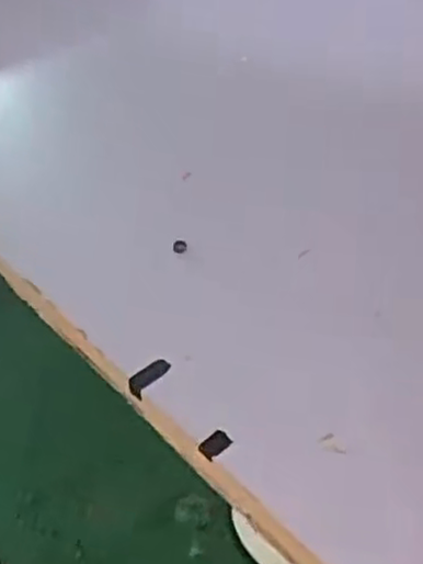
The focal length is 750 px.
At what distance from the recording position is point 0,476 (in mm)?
1137

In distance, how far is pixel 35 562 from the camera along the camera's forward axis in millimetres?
1034

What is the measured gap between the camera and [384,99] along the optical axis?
0.811 metres

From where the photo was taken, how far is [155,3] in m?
0.741

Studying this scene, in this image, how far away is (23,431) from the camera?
3.815 feet
